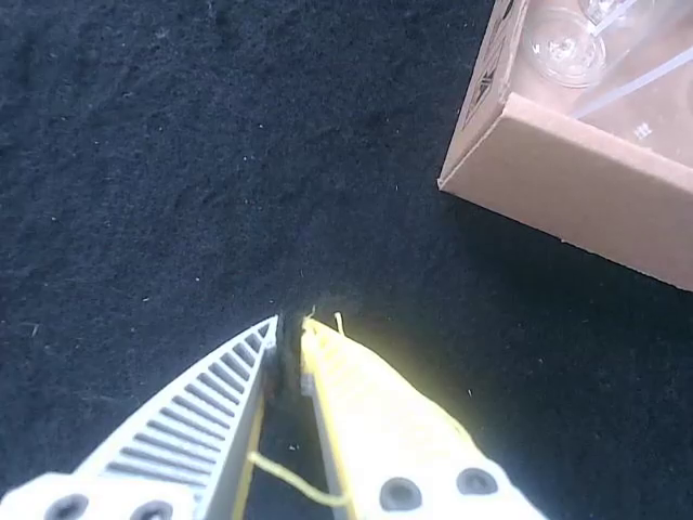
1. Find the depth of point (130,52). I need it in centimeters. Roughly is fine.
Somewhere near 18 cm.
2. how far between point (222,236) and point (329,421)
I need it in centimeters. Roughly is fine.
About 9 cm apart.
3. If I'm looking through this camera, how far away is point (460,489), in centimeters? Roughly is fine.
It's 8 cm away.
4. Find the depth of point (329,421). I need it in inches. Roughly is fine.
4 in, roughly.
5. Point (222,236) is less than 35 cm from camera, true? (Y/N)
Y
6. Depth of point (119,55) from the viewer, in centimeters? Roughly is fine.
Approximately 18 cm.
